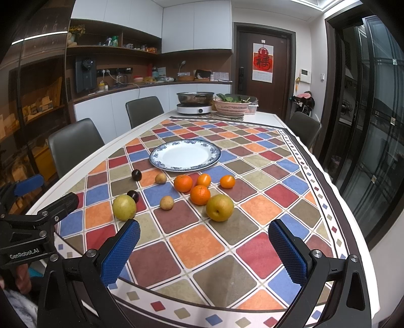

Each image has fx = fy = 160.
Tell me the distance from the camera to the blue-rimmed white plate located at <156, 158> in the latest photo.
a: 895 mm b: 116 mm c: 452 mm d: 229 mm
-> c: 452 mm
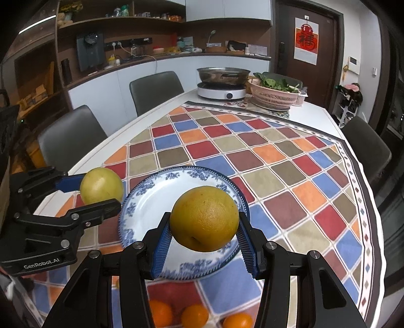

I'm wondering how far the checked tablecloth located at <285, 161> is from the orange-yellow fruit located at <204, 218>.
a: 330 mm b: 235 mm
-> a: 330 mm
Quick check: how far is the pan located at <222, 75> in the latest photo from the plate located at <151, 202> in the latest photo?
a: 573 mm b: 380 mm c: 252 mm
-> a: 573 mm
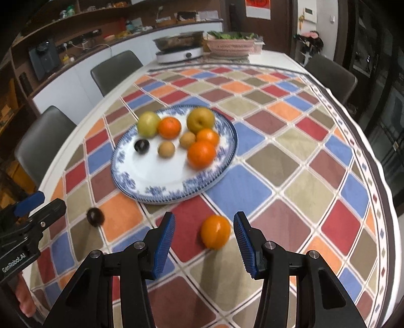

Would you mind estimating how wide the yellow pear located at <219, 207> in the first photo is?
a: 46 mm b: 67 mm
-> a: 46 mm
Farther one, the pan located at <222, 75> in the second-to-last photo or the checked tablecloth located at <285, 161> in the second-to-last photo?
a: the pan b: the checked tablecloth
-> a: the pan
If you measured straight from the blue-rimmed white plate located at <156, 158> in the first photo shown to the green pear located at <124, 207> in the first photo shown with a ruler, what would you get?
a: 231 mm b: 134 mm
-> a: 231 mm
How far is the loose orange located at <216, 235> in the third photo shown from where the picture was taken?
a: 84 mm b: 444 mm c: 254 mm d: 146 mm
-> d: 146 mm
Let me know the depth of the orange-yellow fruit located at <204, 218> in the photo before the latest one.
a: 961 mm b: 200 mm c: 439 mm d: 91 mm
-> d: 91 mm
